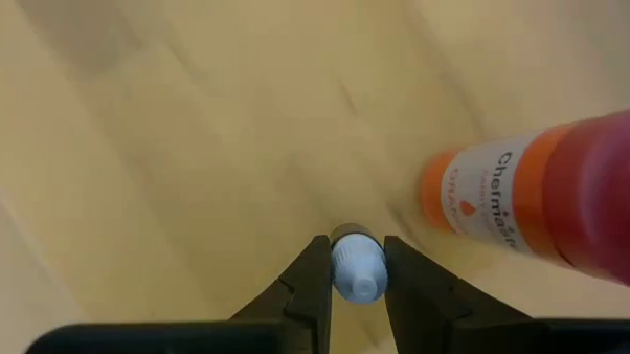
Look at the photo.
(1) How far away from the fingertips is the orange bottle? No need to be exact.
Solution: 6 cm.
